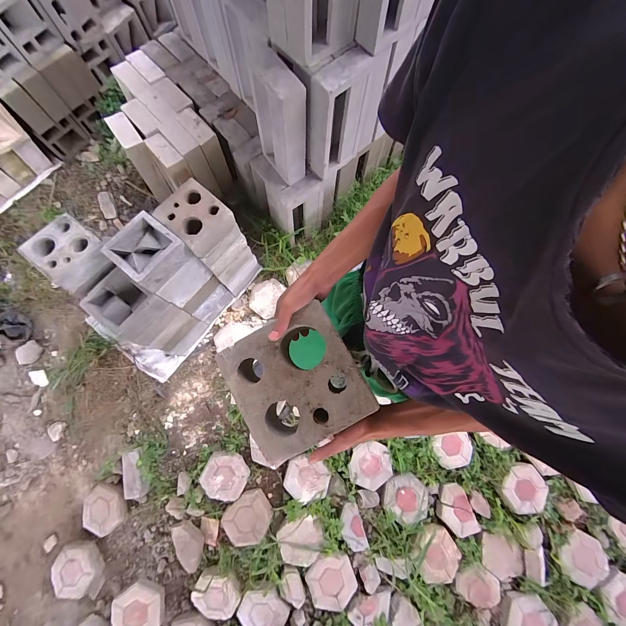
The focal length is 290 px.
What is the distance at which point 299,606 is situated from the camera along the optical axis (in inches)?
46.46

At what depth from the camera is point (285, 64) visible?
0.912 m

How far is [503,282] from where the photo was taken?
206 mm

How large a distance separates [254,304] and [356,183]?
796 mm

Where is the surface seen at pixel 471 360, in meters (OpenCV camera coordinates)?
(0.155, 0.046, 0.281)

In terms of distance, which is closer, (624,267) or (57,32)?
(624,267)

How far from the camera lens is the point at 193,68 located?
1354mm

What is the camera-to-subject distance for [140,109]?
50.89 inches

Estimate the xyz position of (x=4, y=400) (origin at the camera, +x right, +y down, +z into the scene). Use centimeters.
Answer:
(-151.1, 43.1, 141.7)

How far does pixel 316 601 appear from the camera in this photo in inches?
46.83

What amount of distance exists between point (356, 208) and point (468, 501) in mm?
1450

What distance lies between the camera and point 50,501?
1.360 m

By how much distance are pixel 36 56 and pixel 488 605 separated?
9.886ft

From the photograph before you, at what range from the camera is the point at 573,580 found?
1170 millimetres

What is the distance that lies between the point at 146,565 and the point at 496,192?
1805 mm

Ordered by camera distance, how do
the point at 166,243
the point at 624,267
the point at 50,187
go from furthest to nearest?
the point at 50,187 > the point at 166,243 > the point at 624,267

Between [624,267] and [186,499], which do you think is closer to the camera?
[624,267]

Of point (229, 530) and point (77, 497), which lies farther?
point (77, 497)

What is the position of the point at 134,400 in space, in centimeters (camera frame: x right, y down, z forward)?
(-86.0, 42.0, 139.2)

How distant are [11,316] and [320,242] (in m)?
1.570

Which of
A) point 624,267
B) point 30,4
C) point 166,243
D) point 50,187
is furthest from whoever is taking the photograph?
point 50,187

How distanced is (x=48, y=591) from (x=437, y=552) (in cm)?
170.6

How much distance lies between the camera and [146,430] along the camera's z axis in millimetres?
1352
